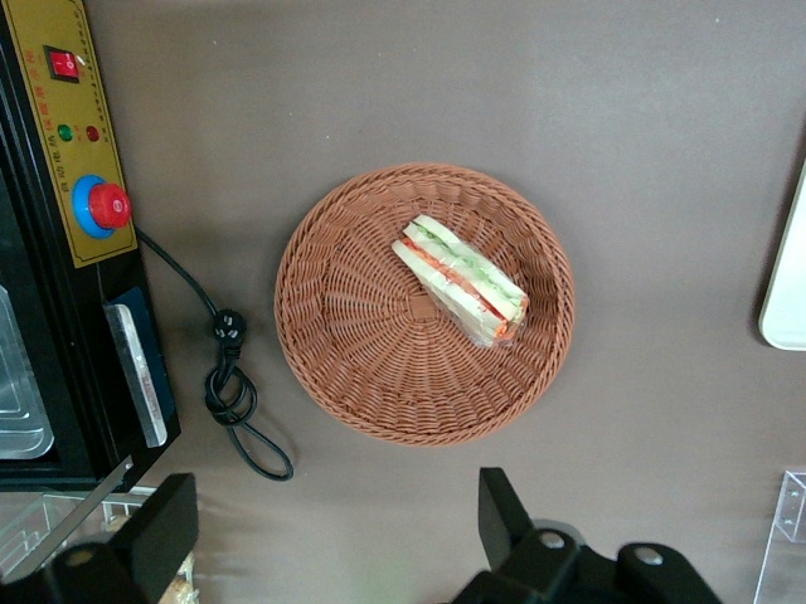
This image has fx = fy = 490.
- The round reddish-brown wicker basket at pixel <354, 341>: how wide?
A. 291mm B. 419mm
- A. 291mm
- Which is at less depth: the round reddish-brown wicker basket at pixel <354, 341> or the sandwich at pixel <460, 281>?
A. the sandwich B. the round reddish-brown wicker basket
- A. the sandwich
